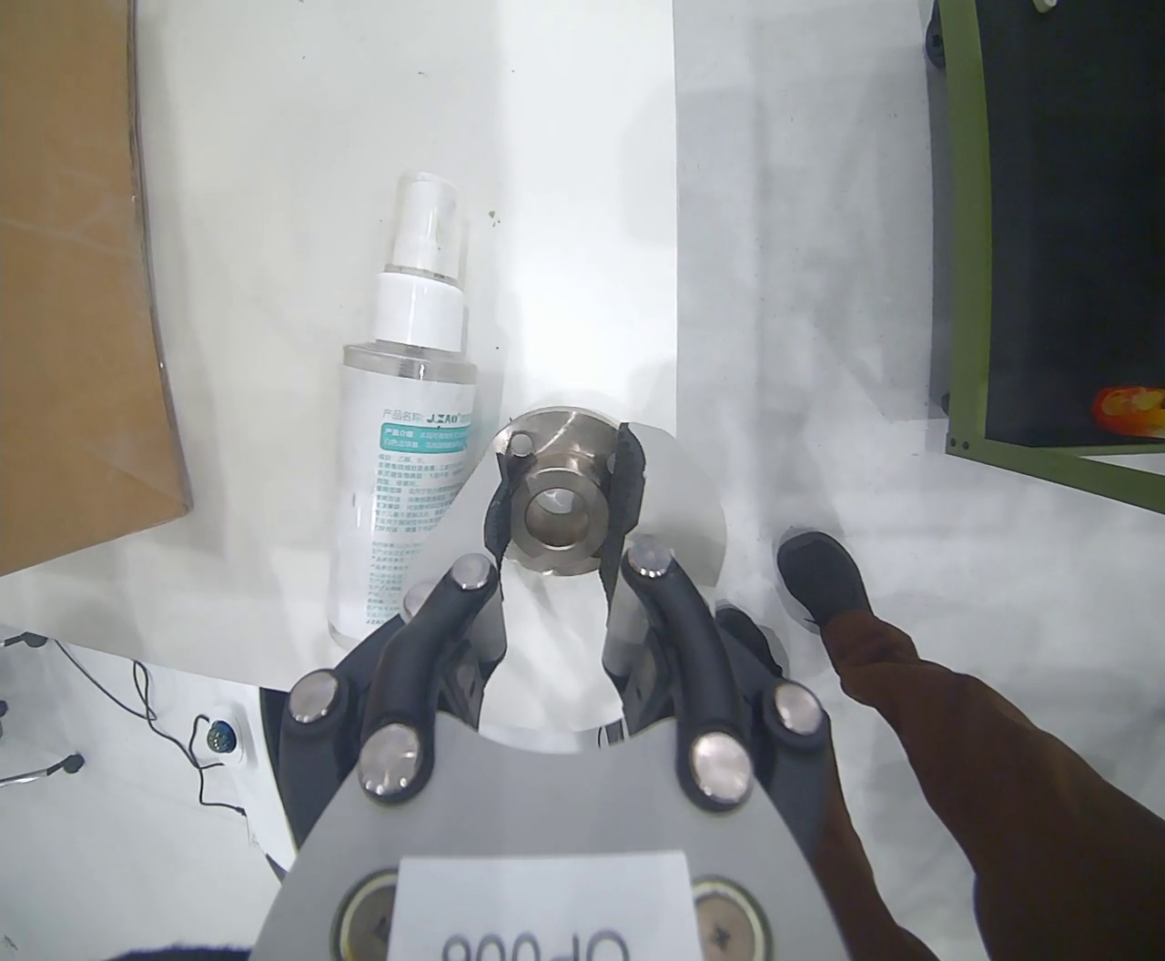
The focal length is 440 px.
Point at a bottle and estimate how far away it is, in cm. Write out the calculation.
Pixel: (406, 389)
Endpoints: (340, 407), (470, 416)
Span in the image = √((470 − 340)² + (416 − 407)²) = 130 px
Physical span ≈ 3.6 cm
Distance from the camera = focal length × physical span ÷ span in the image = 440 × 3.6 ÷ 130 = 12.2 cm
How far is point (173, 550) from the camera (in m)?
0.196
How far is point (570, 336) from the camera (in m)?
0.140
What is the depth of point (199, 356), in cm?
17.3
